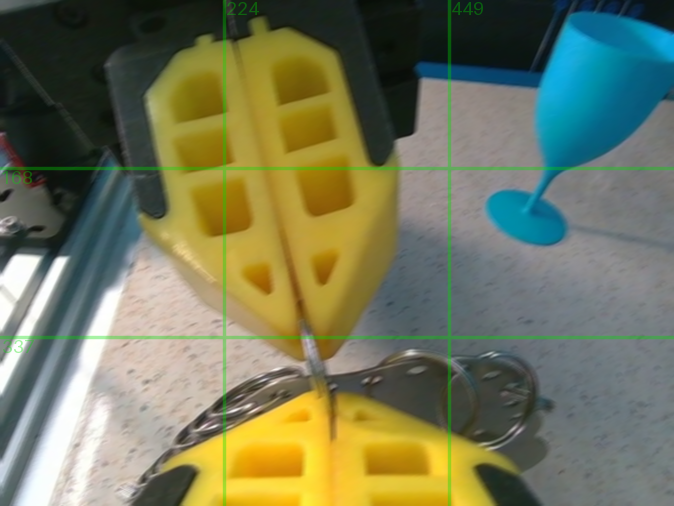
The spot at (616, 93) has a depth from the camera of 29.1 cm.
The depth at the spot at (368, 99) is 9.0 cm.
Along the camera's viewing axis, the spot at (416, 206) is 41.4 cm out.
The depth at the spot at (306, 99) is 8.9 cm.
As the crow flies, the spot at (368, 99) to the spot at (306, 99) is 1.2 cm.
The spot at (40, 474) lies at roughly 22.6 cm from the camera.
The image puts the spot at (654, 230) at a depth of 43.3 cm.
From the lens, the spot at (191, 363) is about 27.8 cm away.
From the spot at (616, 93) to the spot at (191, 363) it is 32.3 cm.
